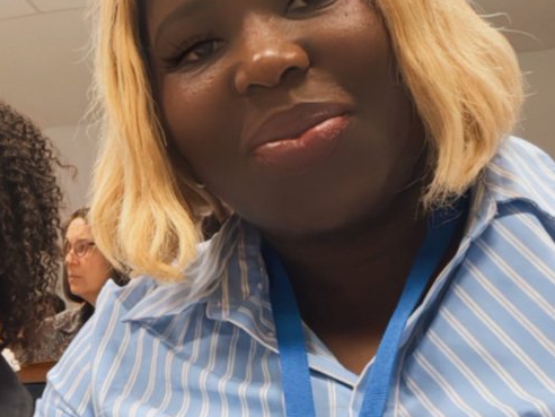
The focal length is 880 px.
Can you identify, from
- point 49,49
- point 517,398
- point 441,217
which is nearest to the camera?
point 517,398

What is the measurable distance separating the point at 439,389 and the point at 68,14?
4774 millimetres

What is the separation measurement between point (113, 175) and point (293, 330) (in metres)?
0.28

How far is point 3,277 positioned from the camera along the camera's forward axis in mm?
1407

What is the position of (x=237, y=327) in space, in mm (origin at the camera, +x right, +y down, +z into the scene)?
(-40, 114, 859)

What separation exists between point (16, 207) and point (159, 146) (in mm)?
563

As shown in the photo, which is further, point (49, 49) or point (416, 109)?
point (49, 49)

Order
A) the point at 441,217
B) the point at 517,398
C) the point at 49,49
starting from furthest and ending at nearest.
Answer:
the point at 49,49, the point at 441,217, the point at 517,398

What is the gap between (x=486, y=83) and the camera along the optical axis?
802 mm

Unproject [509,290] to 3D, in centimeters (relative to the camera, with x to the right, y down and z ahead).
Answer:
(19, 7, 76)

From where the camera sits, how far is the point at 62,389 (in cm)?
90

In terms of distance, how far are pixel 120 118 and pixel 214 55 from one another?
0.50 feet

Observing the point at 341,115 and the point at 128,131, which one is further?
the point at 128,131

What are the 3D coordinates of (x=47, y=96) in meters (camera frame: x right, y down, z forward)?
(-1.75, -0.85, 6.52)

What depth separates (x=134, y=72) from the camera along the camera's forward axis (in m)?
0.90

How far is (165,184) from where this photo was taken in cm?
92

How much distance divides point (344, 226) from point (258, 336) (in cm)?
13

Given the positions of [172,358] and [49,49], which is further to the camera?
[49,49]

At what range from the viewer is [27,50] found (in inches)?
222

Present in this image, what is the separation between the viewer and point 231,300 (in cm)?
87

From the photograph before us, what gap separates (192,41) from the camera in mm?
827

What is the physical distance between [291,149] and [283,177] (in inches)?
1.1

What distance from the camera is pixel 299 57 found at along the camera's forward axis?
755 mm
